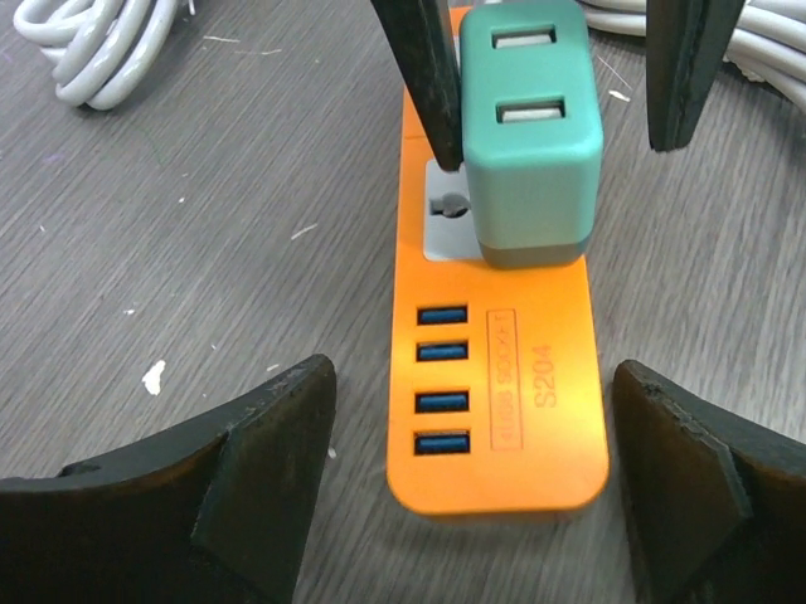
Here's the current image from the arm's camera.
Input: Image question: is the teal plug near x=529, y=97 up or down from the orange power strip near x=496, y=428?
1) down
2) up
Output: 2
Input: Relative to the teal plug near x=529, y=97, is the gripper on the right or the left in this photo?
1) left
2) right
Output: 1
